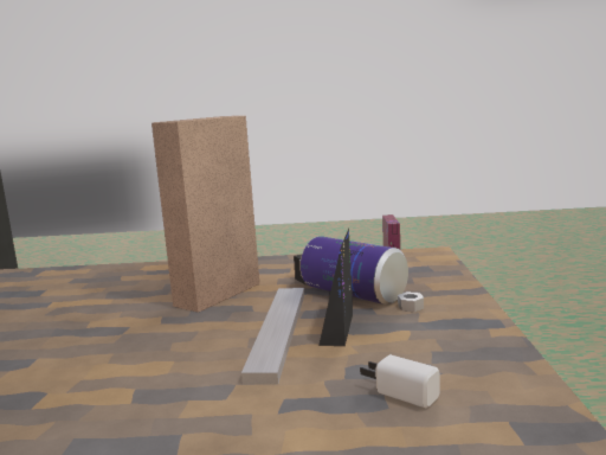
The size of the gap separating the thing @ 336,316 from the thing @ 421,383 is 70 mm.
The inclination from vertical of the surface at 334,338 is 0°.
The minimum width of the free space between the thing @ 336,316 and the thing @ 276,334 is 29 mm.
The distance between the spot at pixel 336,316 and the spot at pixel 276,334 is 65 mm.
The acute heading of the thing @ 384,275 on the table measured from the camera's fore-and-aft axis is 46°.
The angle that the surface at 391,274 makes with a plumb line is 0°.
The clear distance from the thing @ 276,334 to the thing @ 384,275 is 12 mm.
